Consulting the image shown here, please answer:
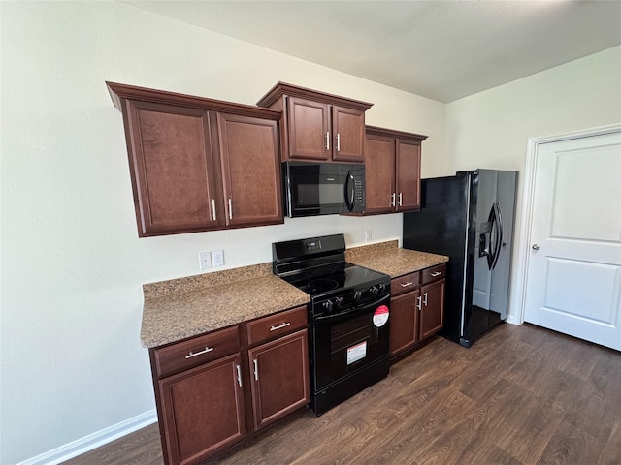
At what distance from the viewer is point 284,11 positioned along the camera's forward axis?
66.3 inches

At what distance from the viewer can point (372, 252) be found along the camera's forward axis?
2816 millimetres

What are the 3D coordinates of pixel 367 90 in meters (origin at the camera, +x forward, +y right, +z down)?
(2.70, 0.59, -1.48)

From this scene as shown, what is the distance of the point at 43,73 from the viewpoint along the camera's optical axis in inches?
56.1

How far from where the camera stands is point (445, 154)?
11.6 feet

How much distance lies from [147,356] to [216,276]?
2.32 feet

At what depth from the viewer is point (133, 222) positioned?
1701 millimetres

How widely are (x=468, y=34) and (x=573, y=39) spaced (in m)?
0.93

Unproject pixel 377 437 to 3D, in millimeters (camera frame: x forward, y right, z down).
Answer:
(1700, 441, 1342)

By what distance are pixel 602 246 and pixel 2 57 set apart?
4620mm

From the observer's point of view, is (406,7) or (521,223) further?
(521,223)

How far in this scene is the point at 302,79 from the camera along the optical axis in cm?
228

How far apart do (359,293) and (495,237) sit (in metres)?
1.77

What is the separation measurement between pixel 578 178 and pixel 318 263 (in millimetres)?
2691

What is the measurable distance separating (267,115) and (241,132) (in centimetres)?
22

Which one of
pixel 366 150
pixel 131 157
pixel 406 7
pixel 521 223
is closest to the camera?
pixel 131 157

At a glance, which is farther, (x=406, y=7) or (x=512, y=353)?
(x=512, y=353)

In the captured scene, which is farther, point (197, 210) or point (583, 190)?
point (583, 190)

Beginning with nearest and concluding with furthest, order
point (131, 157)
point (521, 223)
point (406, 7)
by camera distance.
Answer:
point (131, 157), point (406, 7), point (521, 223)

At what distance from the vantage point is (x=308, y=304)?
5.64 feet

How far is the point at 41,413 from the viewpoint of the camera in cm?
155

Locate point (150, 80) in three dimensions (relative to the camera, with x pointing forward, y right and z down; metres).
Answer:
(1.69, -1.04, -0.99)

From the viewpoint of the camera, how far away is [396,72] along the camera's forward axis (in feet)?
8.39
